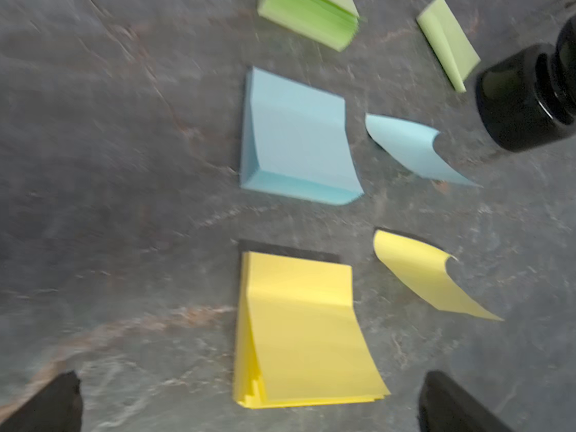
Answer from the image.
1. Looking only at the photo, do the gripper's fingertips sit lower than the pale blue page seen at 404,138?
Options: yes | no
yes
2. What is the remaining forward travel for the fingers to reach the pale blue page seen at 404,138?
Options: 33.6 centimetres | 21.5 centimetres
21.5 centimetres
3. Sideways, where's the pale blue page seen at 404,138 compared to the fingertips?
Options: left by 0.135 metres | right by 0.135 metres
right by 0.135 metres
